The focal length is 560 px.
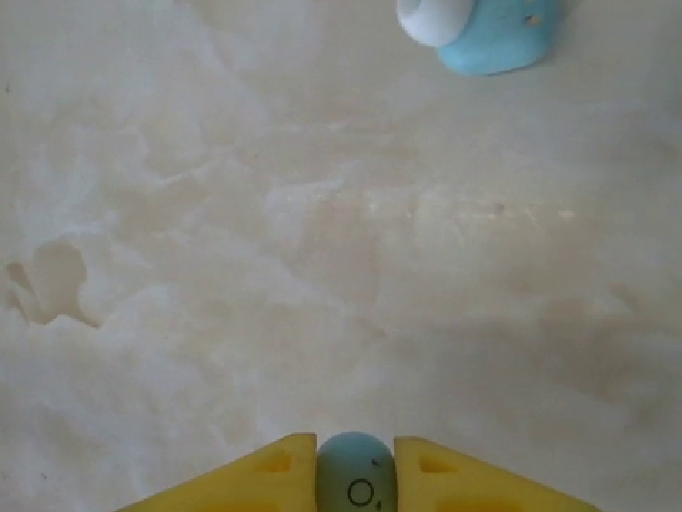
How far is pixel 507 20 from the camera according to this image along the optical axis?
0.295 ft

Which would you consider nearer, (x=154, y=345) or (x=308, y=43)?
(x=308, y=43)

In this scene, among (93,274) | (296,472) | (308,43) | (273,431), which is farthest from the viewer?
(93,274)

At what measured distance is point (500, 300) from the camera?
4.38 inches

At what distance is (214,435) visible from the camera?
0.154 metres

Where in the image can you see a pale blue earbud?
(354, 495)

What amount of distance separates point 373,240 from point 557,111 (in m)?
0.045

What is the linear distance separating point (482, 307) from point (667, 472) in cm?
4.4

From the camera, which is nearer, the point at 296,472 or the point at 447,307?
the point at 296,472

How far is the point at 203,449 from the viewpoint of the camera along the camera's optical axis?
0.157m

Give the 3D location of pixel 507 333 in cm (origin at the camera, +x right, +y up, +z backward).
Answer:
(3.3, -1.5, -11.2)

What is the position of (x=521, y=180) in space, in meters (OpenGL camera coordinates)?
(0.034, 0.014, -0.106)

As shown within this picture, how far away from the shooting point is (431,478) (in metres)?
0.075

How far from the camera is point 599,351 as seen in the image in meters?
0.104

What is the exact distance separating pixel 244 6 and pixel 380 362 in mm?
88

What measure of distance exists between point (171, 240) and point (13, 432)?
111 mm

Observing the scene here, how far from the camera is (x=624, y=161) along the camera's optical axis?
9.7cm

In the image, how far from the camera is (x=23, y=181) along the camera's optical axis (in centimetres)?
17.8
